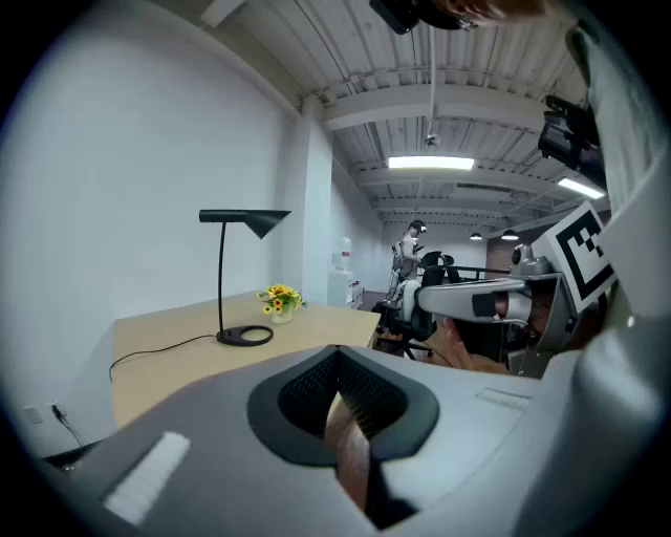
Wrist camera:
Query: Point to a lamp, then give the depth in cm.
Result: 244,217, 46 cm
Query: Measure the spot at pixel 301,128 to the spot at pixel 341,186, straight line. (Unit: cm) Tell me briefly.
Result: Roughly 146 cm in a straight line.
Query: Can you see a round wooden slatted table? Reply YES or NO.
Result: NO.
Query: The spot at pixel 286,237 — depth (cm)? Tell me briefly.
Result: 145 cm, roughly.
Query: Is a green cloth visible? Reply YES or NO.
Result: NO.
